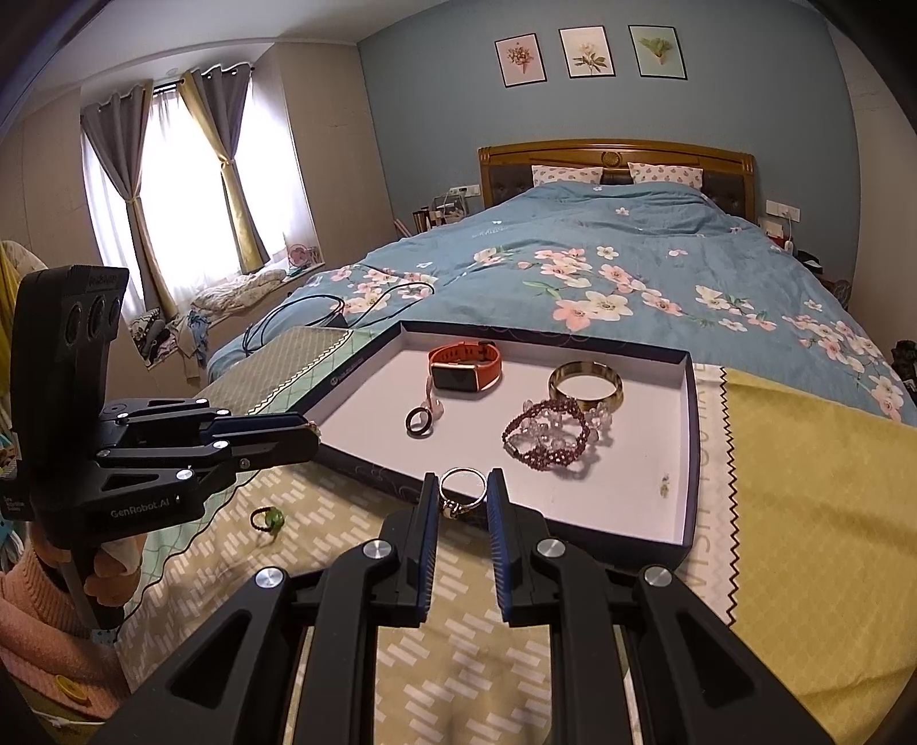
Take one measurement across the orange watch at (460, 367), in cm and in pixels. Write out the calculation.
Real size ≈ 6.1 cm
Opposite edges: (429, 369), (501, 365)
Size in the image = √((501 - 429)² + (369 - 365)²) = 72 px
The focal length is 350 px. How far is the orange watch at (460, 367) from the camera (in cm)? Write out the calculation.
Distance = focal length · real size / size in the image = 350 · 6.1 / 72 = 29.7 cm
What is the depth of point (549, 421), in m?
0.24
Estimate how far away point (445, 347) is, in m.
0.34
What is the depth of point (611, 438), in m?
0.23
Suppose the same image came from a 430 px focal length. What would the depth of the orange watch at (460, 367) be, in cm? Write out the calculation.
Distance = focal length · real size / size in the image = 430 · 6.1 / 72 = 36.4 cm
